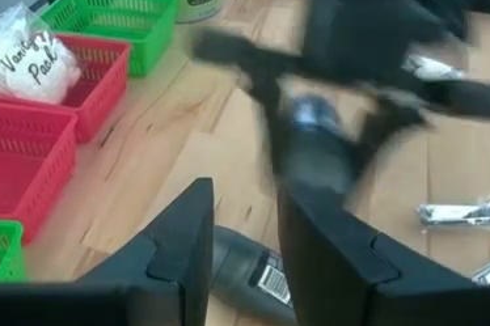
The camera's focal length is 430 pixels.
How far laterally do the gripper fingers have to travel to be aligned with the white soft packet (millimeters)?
Estimate: 199 mm left.
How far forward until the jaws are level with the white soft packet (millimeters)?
311 mm in the pointing direction.
